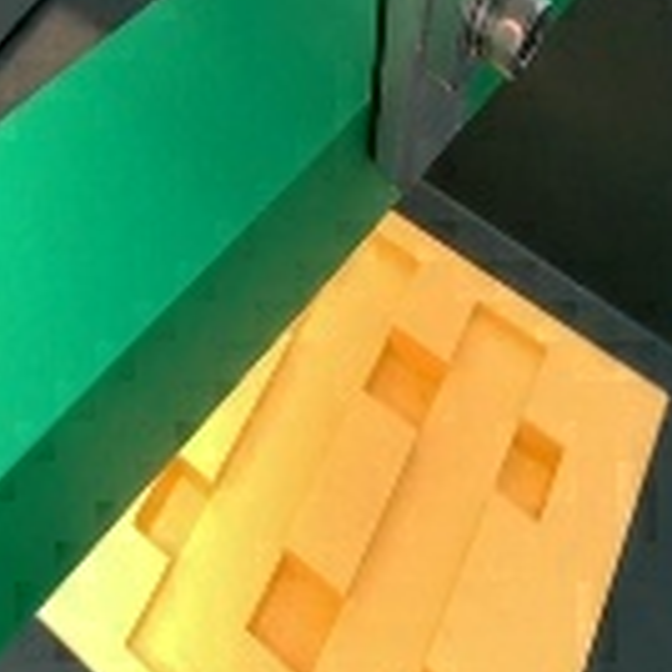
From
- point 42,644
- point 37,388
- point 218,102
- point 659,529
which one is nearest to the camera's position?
point 37,388

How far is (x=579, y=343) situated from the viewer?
0.41 meters

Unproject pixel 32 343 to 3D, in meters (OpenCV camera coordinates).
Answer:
(-0.039, 0.001, 0.098)

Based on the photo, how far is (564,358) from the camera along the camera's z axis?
0.41 m

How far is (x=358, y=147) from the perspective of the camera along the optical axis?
12.7 cm

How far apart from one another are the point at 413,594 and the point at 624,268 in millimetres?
195

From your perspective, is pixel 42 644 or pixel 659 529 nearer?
pixel 42 644

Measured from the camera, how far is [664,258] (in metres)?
0.44

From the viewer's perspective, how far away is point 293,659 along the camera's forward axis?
37.0 centimetres

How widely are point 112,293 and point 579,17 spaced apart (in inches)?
13.21

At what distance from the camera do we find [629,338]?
473 millimetres

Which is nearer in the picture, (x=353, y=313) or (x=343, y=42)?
(x=343, y=42)

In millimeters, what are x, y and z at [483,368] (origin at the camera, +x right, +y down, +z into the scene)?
(76, 12, 414)

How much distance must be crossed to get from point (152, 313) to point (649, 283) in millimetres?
405

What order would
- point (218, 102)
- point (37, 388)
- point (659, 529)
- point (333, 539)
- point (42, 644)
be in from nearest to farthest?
point (37, 388) < point (218, 102) < point (333, 539) < point (42, 644) < point (659, 529)

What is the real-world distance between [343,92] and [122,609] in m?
0.28

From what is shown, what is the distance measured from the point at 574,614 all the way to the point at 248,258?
29.0 cm

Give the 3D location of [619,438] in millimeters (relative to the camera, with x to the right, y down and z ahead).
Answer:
(135, 36, 391)

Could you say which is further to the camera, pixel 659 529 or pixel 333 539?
pixel 659 529

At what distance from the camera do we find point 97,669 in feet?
1.12

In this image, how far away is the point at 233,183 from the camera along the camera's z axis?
11.2 centimetres

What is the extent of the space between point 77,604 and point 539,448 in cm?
22.6

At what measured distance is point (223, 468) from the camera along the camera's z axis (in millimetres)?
383
